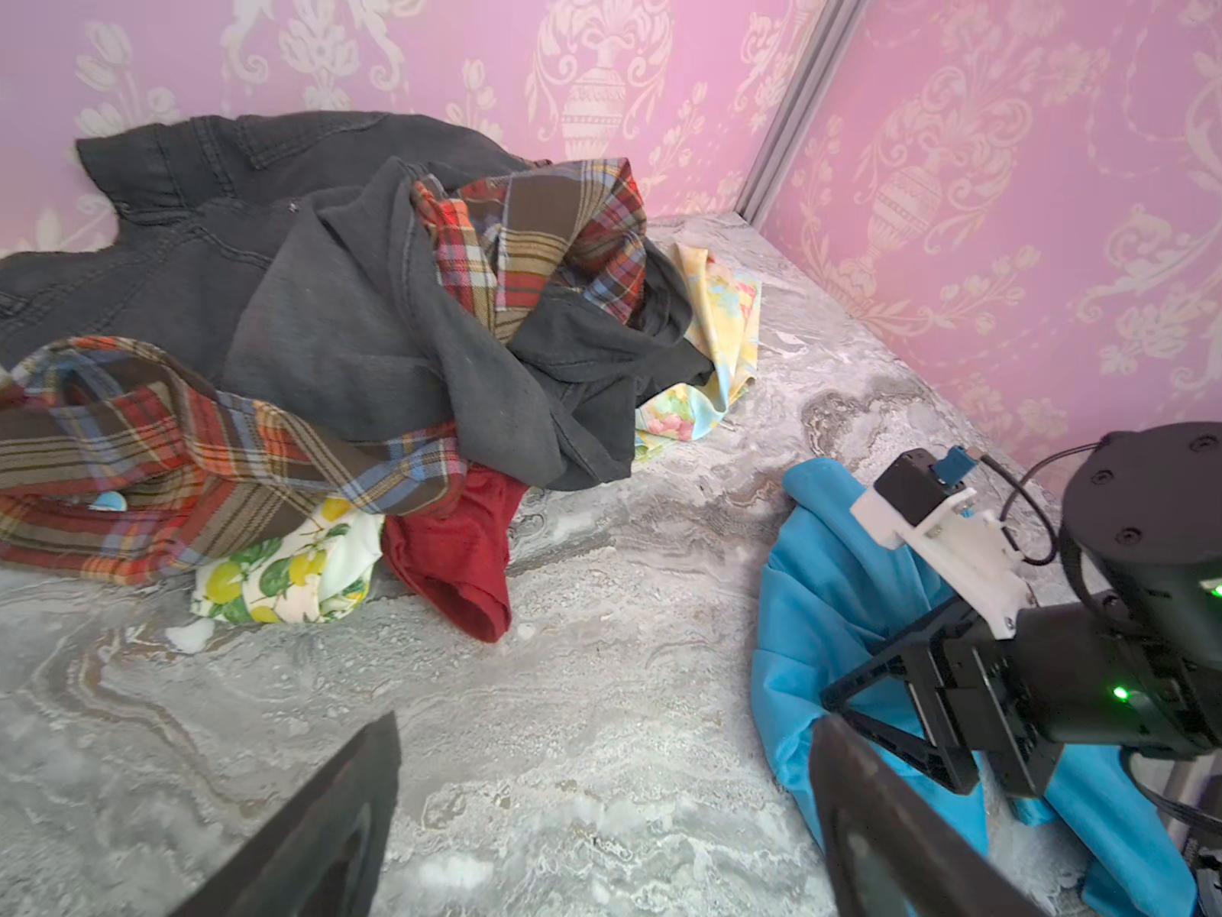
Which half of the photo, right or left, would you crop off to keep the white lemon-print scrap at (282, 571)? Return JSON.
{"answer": "right"}

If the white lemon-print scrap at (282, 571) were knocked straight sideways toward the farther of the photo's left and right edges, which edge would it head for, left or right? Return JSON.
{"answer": "right"}

